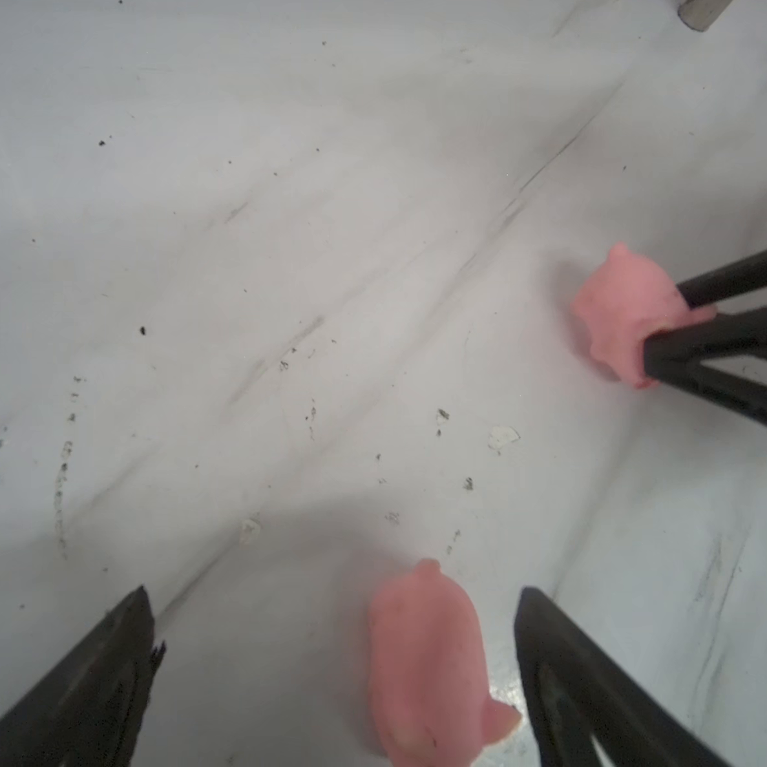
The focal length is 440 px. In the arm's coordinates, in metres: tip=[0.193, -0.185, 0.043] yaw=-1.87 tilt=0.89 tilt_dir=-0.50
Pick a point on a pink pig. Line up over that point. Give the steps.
Pink pig: pixel (461, 722)
Going straight down, the gripper lands at: (309, 602)
Gap right in the picture ≈ 0.030 m
Gap up in the picture ≈ -0.021 m
Picture right, in the arm's axes = (cos(yaw), sin(yaw)) = (cos(-1.87), sin(-1.87)) = (-0.295, -0.956)
Picture up, in the arm's axes = (-sin(yaw), cos(yaw)) = (0.956, -0.295)
Move = gap right · picture right + gap up · picture up = 0.030 · (-0.295, -0.956) + (-0.021) · (0.956, -0.295) = (-0.029, -0.022) m
Target = tip + move = (0.193, -0.185) + (-0.029, -0.022) = (0.164, -0.207) m
Distance to move = √((-0.029)² + (-0.022)²) = 0.036 m
Lined up to begin with (within 0.02 m)? 0.036 ≥ 0.02, so no
